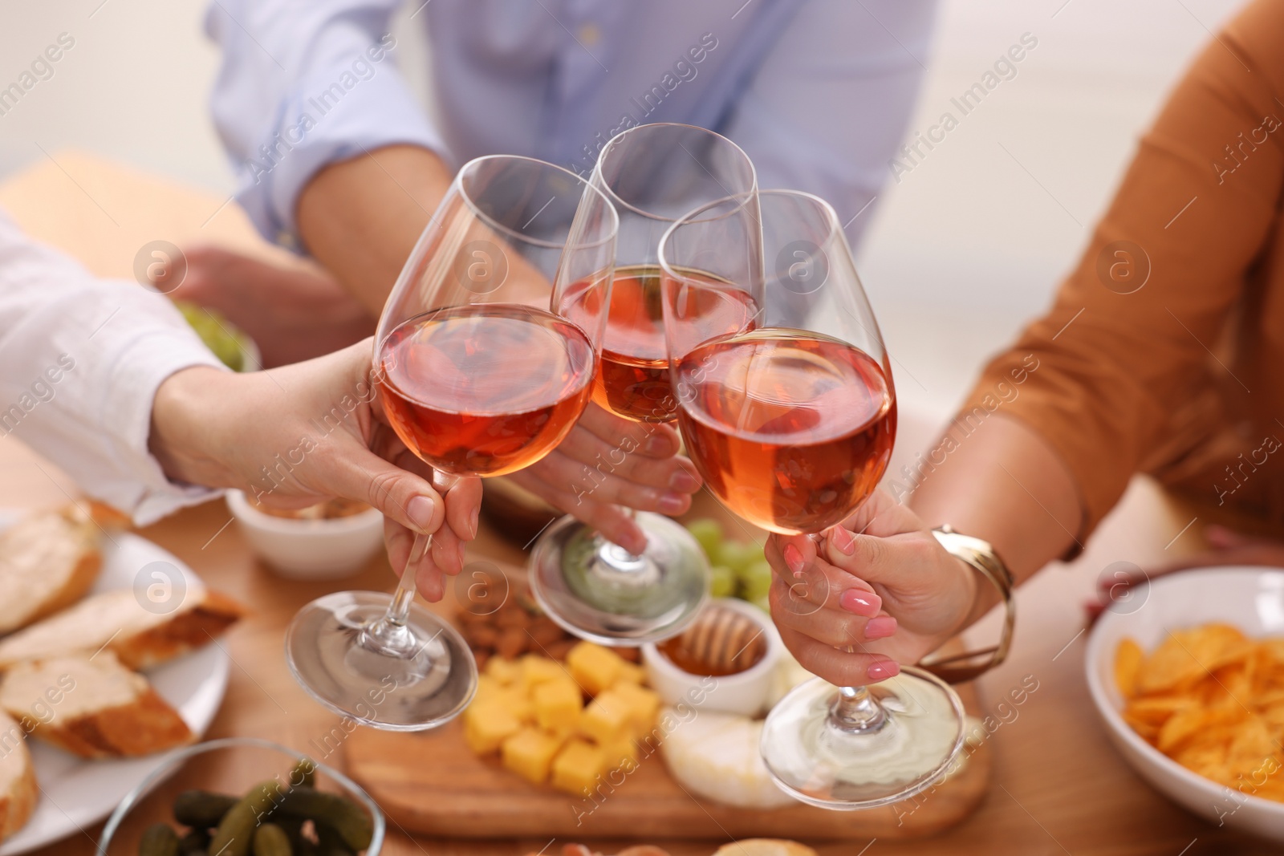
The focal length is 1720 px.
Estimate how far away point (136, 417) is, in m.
0.950
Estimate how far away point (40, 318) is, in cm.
97.2
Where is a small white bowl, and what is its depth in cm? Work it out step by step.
Position in the image: (310, 541)
Endpoints: (241, 530), (376, 549)
Size in the image = √((376 - 241)² + (549 - 530)²) = 136 px
Real size ≈ 8.7 cm
Depth = focal length · real size / size in the image = 1720 · 8.7 / 136 = 110.0 cm
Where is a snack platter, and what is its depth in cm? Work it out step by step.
Position in the image: (619, 798)
Endpoints: (352, 772), (969, 809)
Size in the image = √((969 - 352)² + (809 - 772)²) = 618 px
Real size ≈ 35.3 cm
Depth = focal length · real size / size in the image = 1720 · 35.3 / 618 = 98.2 cm
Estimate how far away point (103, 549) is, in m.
1.094
